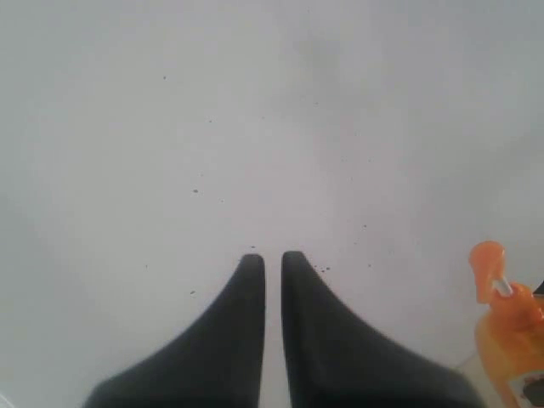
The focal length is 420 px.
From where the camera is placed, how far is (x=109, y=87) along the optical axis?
0.556 meters

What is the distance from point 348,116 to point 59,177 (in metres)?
0.416

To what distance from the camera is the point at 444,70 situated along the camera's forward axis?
634mm

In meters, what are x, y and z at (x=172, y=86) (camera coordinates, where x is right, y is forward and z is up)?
(-0.132, 0.571, 0.134)

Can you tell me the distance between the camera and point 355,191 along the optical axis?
25.75 inches

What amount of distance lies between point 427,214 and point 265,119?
0.310 meters

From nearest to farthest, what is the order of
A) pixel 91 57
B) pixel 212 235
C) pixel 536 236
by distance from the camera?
pixel 91 57 → pixel 212 235 → pixel 536 236

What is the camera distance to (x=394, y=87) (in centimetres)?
62.7

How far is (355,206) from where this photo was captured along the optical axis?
0.660 meters

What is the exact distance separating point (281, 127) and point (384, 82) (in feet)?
0.549

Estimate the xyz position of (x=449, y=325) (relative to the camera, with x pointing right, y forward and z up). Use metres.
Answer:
(0.319, 0.753, -0.250)

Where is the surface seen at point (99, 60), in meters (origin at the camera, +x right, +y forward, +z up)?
(-0.222, 0.546, 0.161)

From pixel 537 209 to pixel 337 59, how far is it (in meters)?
0.439

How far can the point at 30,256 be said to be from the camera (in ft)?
1.934

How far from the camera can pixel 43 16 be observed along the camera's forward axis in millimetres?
523

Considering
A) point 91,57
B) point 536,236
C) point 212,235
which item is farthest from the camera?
point 536,236

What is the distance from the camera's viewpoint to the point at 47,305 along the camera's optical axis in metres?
0.610

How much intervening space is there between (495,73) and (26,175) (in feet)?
2.273

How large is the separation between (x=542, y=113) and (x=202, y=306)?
0.621m

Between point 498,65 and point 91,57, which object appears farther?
point 498,65

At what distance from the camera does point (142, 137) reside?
1.898ft

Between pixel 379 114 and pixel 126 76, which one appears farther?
pixel 379 114

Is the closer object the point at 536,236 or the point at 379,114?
the point at 379,114
